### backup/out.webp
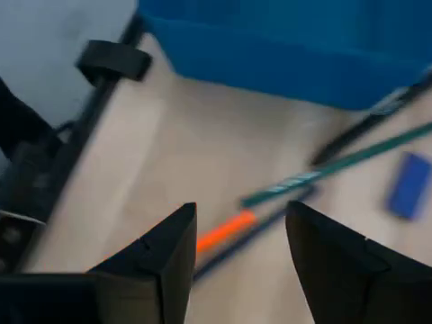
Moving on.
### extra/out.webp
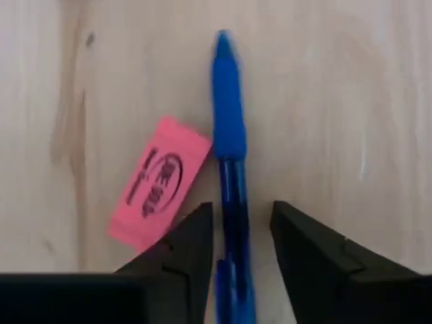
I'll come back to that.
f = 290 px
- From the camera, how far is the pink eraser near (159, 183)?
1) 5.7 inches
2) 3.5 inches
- 2
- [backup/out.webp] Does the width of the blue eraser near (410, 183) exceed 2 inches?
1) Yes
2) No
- 2
